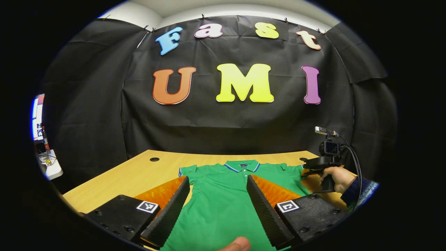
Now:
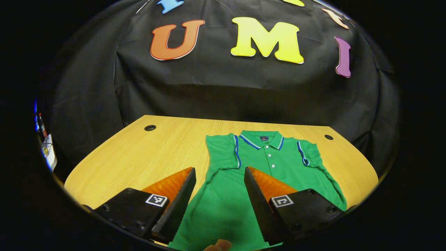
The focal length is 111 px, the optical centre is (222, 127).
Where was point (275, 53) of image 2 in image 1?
[250, 96]
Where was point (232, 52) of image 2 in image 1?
[217, 99]
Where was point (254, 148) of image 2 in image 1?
[234, 172]
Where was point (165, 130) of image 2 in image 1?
[166, 162]
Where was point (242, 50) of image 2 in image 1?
[224, 96]
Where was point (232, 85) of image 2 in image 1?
[218, 127]
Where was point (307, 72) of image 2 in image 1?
[277, 108]
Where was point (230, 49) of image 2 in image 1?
[215, 96]
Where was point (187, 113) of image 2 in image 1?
[184, 148]
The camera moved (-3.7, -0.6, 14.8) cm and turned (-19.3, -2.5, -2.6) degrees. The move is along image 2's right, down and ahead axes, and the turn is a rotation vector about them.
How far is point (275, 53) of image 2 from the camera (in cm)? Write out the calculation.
Match in image 1: (250, 96)
Lens distortion: too large to triangulate
Estimated depth ~ 34.2 cm
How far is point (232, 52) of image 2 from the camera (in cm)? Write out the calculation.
Match in image 1: (217, 99)
Lens distortion: too large to triangulate
Estimated depth ~ 37.9 cm
